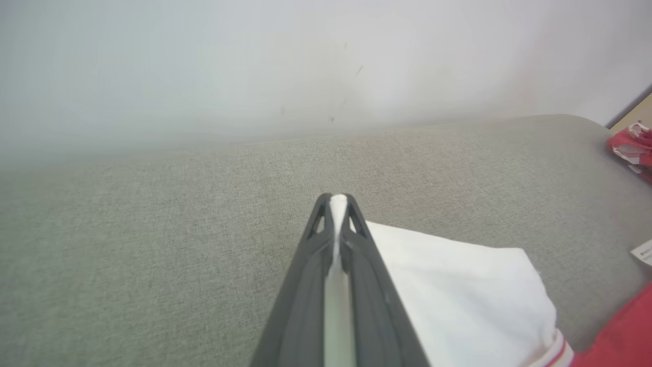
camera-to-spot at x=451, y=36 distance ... 38 centimetres
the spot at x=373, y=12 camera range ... 32 centimetres
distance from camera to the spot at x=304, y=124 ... 41 centimetres
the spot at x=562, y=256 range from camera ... 22 centimetres
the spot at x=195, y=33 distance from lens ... 27 centimetres
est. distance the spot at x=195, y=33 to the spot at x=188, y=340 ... 29 centimetres
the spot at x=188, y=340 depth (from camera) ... 12 centimetres
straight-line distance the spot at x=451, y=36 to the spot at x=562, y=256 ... 33 centimetres
